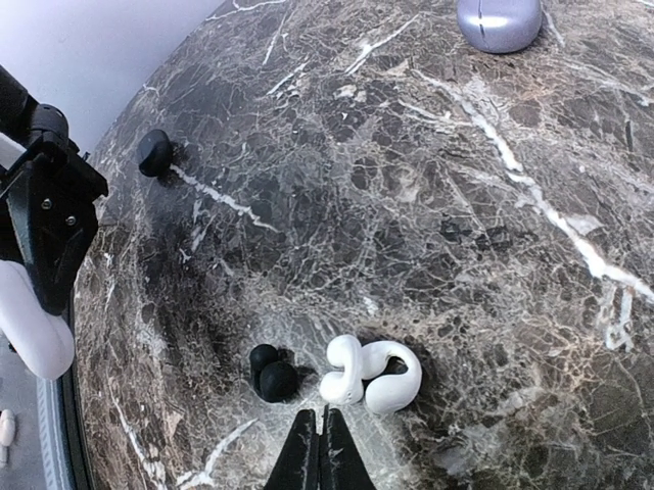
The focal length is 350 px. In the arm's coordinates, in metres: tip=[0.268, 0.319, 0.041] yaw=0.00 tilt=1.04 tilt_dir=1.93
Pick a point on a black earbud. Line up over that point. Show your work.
Black earbud: pixel (276, 380)
Where the gripper would land: (366, 421)
Error right in the image ≈ -0.033 m
Error up in the image ≈ 0.017 m
Image right, in the arm's axes = (cos(yaw), sin(yaw)) = (cos(0.00), sin(0.00)) = (1.000, 0.000)
Image up, in the arm's axes = (-sin(yaw), cos(yaw)) = (0.000, 1.000)
Move = error right × image right + error up × image up = -0.033 × (1.000, 0.000) + 0.017 × (0.000, 1.000) = (-0.033, 0.017) m
Goal = tip + move = (0.268, 0.319) + (-0.033, 0.017) = (0.235, 0.336) m
Length of the move = √((-0.033)² + 0.017²) = 0.037 m
Lined up already (within 0.02 m)? 0.037 ≥ 0.02, so no
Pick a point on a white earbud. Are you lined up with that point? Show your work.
White earbud: pixel (341, 388)
Where the gripper would land: (366, 421)
Error right in the image ≈ -0.001 m
Error up in the image ≈ 0.012 m
Image right, in the arm's axes = (cos(yaw), sin(yaw)) = (cos(0.00), sin(0.00)) = (1.000, 0.000)
Image up, in the arm's axes = (-sin(yaw), cos(yaw)) = (0.000, 1.000)
Move = error right × image right + error up × image up = -0.001 × (1.000, 0.000) + 0.012 × (0.000, 1.000) = (-0.001, 0.012) m
Goal = tip + move = (0.268, 0.319) + (-0.001, 0.012) = (0.267, 0.331) m
Length of the move = √((-0.001)² + 0.012²) = 0.012 m
Lined up (within 0.02 m)? 0.012 < 0.02, so yes
